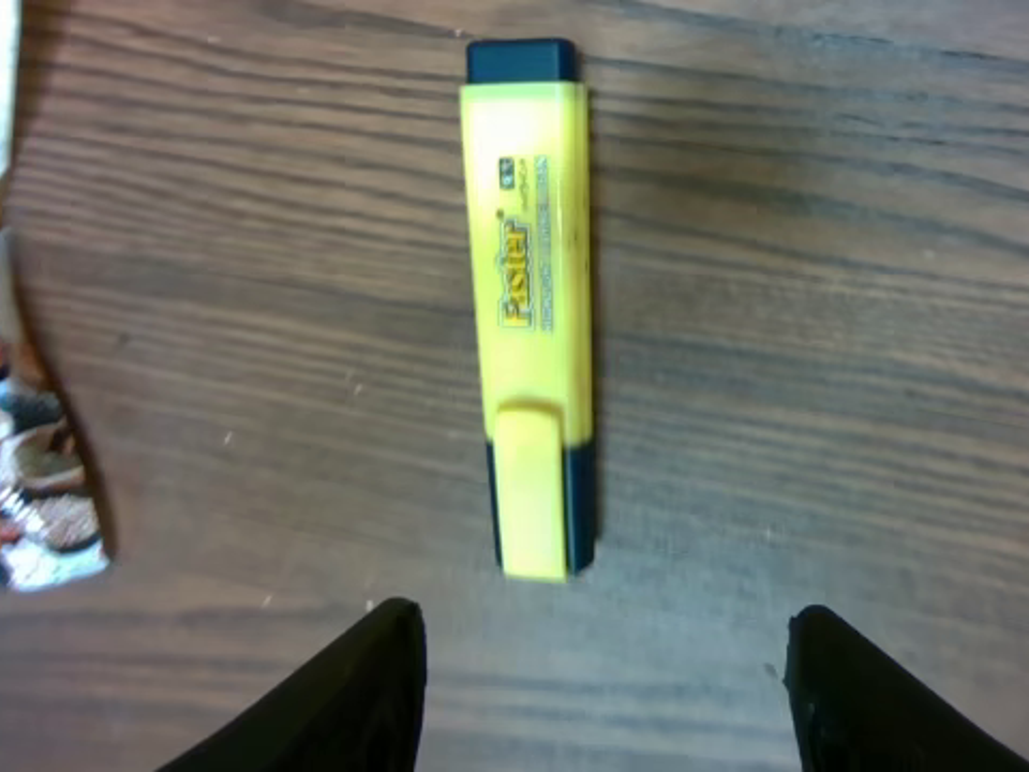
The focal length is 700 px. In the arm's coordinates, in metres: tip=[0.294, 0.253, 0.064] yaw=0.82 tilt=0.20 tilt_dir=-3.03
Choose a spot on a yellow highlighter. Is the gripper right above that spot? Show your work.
Yellow highlighter: pixel (522, 93)
Where the gripper would land: (662, 439)
Gap right in the picture ≈ -0.027 m
Gap up in the picture ≈ 0.075 m
Picture right, in the arm's axes = (cos(yaw), sin(yaw)) = (cos(0.82), sin(0.82)) = (0.682, 0.731)
Picture up, in the arm's axes = (-sin(yaw), cos(yaw)) = (-0.731, 0.682)
Move = gap right × picture right + gap up × picture up = -0.027 × (0.682, 0.731) + 0.075 × (-0.731, 0.682) = (-0.073, 0.031) m
New position = tip + move = (0.294, 0.253) + (-0.073, 0.031) = (0.221, 0.284) m
Distance to move = √((-0.073)² + 0.031²) = 0.079 m
Lined up (within 0.02 m)? 0.079 ≥ 0.02, so no
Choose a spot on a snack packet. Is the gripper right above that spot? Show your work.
Snack packet: pixel (16, 522)
Where the gripper would land: (662, 439)
Gap right in the picture ≈ -0.175 m
Gap up in the picture ≈ -0.032 m
Picture right, in the arm's axes = (cos(yaw), sin(yaw)) = (cos(0.82), sin(0.82)) = (0.682, 0.731)
Picture up, in the arm's axes = (-sin(yaw), cos(yaw)) = (-0.731, 0.682)
Move = gap right × picture right + gap up × picture up = -0.175 × (0.682, 0.731) + (-0.032) × (-0.731, 0.682) = (-0.096, -0.150) m
New position = tip + move = (0.294, 0.253) + (-0.096, -0.150) = (0.198, 0.103) m
Distance to move = √((-0.096)² + (-0.150)²) = 0.178 m
Lined up (within 0.02 m)? 0.178 ≥ 0.02, so no
